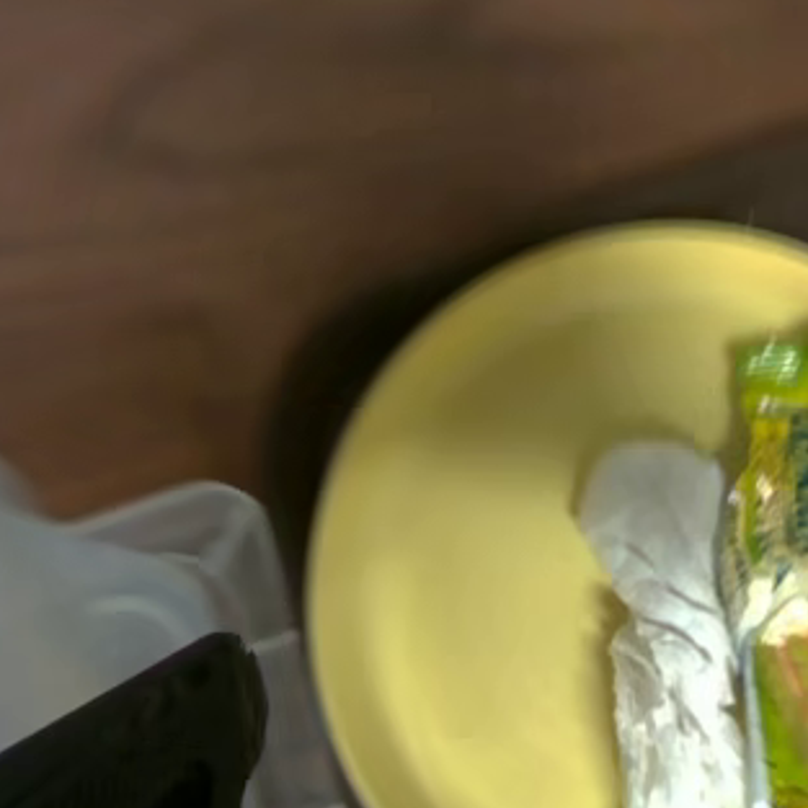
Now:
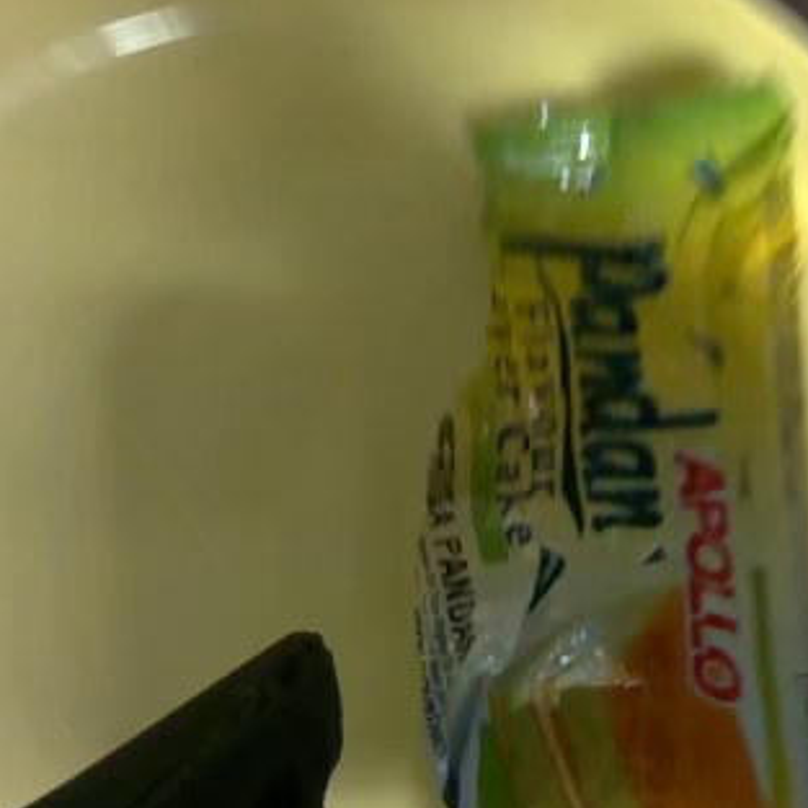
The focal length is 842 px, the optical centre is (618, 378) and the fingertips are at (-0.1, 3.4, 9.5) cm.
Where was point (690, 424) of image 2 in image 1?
out of view
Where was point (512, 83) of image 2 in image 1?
[749, 329]
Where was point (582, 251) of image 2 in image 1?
[790, 413]
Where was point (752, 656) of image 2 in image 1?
out of view
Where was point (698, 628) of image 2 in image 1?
out of view
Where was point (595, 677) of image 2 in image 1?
[803, 629]
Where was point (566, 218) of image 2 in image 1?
[781, 396]
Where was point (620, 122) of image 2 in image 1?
[807, 349]
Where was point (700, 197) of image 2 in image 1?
out of view
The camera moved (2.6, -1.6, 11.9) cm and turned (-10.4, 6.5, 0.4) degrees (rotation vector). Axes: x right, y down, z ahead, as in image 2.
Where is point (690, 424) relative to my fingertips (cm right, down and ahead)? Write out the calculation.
Same point in image 1: out of view, so can't triangulate
Depth ≈ 11.1 cm
Right of the camera = (x − centre x) × depth ÷ focal length = (690 − 618) × 11.1 ÷ 842 = 0.9 cm
Down from the camera = (y − centre y) × depth ÷ focal length = (424 − 378) × 11.1 ÷ 842 = 0.6 cm
From the fingertips = (right, down, depth) − fingertips = (0.9, 0.6, 11.1) − (-0.1, 3.4, 9.5) = (1.0, -2.8, 1.6) cm
If I closed now, would that point be between the fingertips? no
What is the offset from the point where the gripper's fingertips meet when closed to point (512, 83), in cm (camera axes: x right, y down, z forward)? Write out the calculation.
Same point in image 1: (749, 329)
Lens distortion: small
With the camera's turn undone = (749, 329) rotated by (10.4, -6.5, -0.4) degrees = (654, 173)
Disparity in x = 654 − 512 = 142 px
Pixels from centre = 654 − 618 = 36 px
Depth = (focal length × move right − pixels from centre × move ahead) ÷ disparity = (842 × 2.6 − 36 × 11.9) ÷ 142 = (2189.2 − 428.4) ÷ 142 = 1760.8 ÷ 142 = 12.4 cm
Right of the camera = (x − centre x) × depth ÷ focal length = (512 − 618) × 12.4 ÷ 842 = -1.6 cm
Down from the camera = (y − centre y) × depth ÷ focal length = (83 − 378) × 12.4 ÷ 842 = -4.3 cm
From the fingertips = (right, down, depth) − fingertips = (-1.6, -4.3, 12.4) − (-0.1, 3.4, 9.5) = (-1.5, -7.7, 2.9) cm
If I closed now, would that point be between the fingertips? no
